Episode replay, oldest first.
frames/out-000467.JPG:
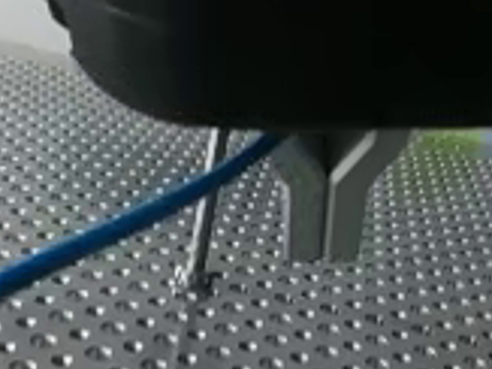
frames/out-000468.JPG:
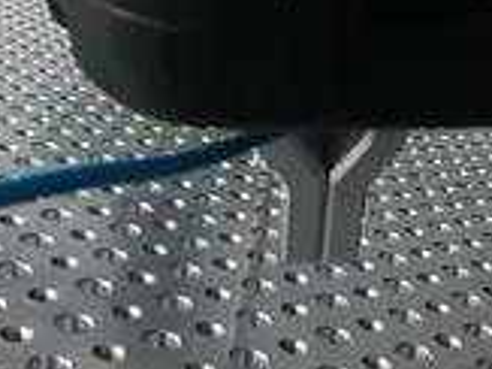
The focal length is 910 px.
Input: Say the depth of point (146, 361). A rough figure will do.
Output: 19 centimetres
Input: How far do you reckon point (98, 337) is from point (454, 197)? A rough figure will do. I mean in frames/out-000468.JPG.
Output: 19 centimetres
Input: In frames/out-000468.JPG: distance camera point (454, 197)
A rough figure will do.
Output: 36 centimetres
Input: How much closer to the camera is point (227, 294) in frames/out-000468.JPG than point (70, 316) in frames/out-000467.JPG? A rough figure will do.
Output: 11 centimetres
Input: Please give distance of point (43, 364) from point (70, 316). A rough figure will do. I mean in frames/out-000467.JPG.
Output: 4 centimetres
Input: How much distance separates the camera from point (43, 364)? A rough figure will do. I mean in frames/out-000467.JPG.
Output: 31 centimetres
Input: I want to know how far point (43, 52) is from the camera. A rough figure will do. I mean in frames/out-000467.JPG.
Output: 76 centimetres
